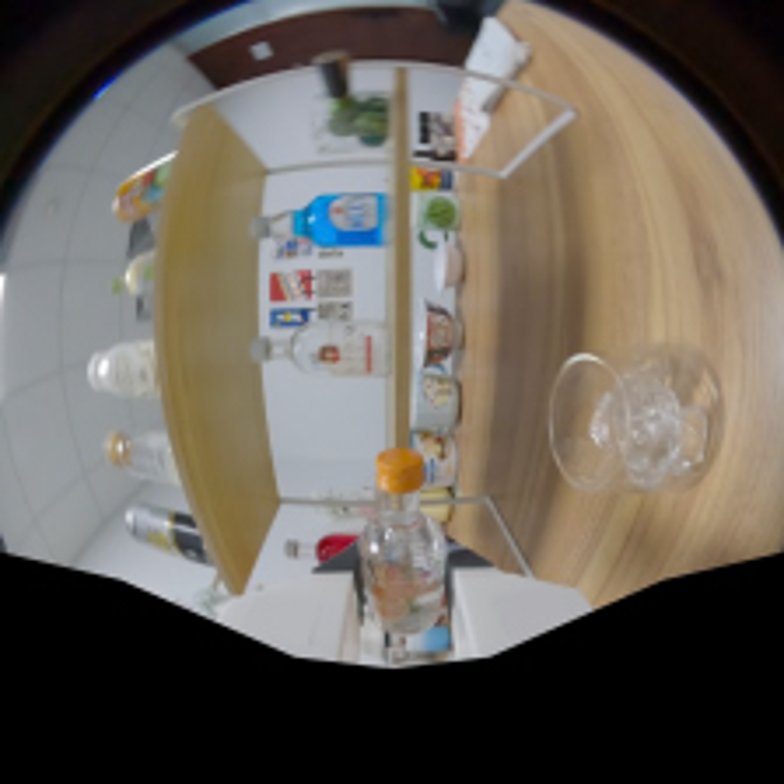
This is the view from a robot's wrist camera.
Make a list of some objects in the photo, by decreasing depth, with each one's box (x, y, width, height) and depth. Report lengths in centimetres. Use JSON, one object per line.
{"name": "small food cup", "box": [420, 486, 32, 39], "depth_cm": 66.5}
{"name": "small food cup", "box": [410, 430, 48, 60], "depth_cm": 62.5}
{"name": "small food cup", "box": [410, 368, 48, 66], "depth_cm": 60.0}
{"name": "small food cup", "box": [413, 298, 49, 70], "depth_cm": 56.0}
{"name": "small food cup", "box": [434, 242, 32, 48], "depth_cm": 54.9}
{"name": "red bottle", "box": [284, 532, 73, 32], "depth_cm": 24.4}
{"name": "clear glass bottle", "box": [105, 430, 77, 56], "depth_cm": 21.2}
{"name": "clear glass bottle", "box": [252, 318, 140, 60], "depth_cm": 18.9}
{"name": "blue liquor bottle", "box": [259, 192, 129, 56], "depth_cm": 16.8}

